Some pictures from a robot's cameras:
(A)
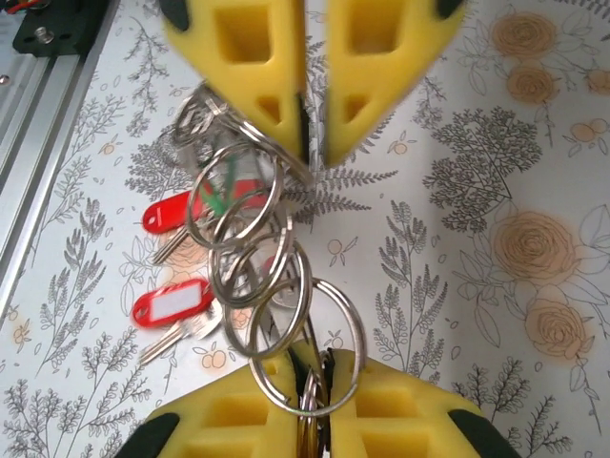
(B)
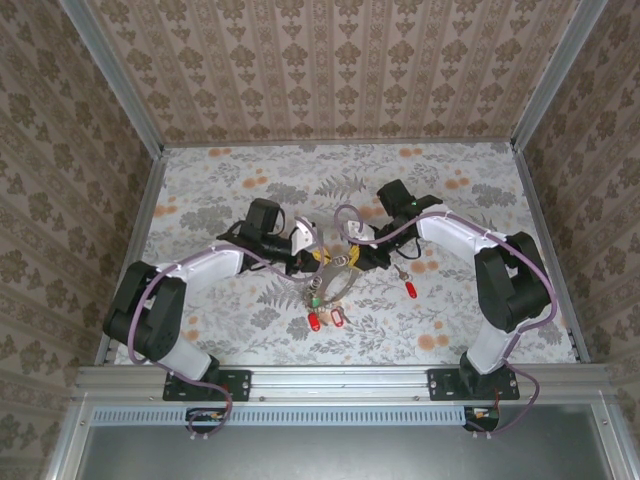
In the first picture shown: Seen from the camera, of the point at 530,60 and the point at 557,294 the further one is the point at 530,60.
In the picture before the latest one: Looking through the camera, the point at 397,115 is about 24 centimetres away.
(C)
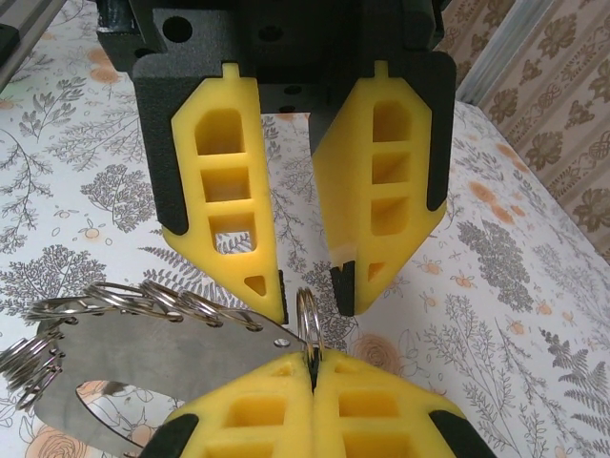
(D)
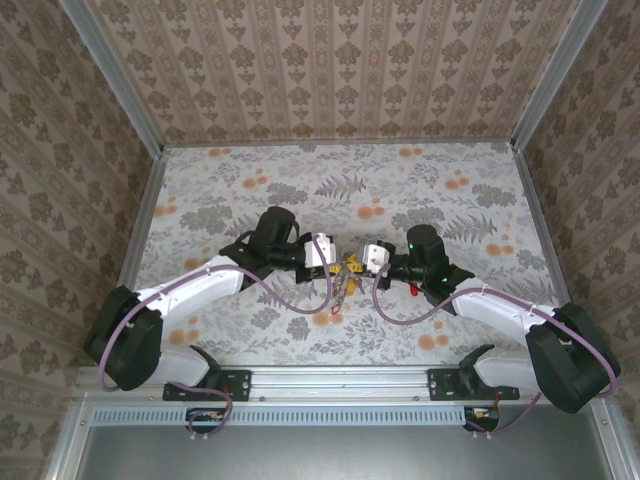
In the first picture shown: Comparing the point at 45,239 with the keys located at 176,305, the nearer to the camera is the keys located at 176,305.
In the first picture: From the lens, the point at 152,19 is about 31 centimetres away.
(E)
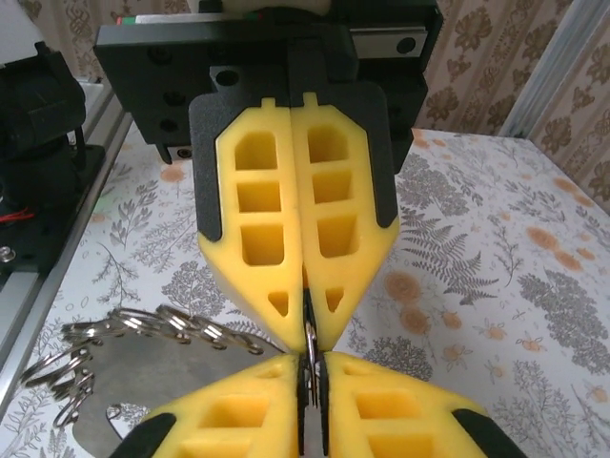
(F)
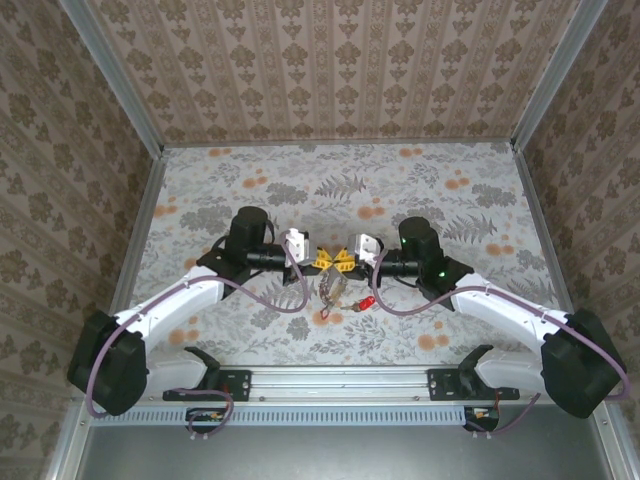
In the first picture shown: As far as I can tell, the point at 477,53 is 24 centimetres from the camera.
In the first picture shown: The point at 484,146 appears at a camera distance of 22 centimetres.
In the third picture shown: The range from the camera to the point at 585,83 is 58 centimetres.
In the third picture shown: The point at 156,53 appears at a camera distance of 8 centimetres.
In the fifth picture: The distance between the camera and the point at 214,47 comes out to 10 centimetres.
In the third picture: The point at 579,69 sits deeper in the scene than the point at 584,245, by 9 centimetres.
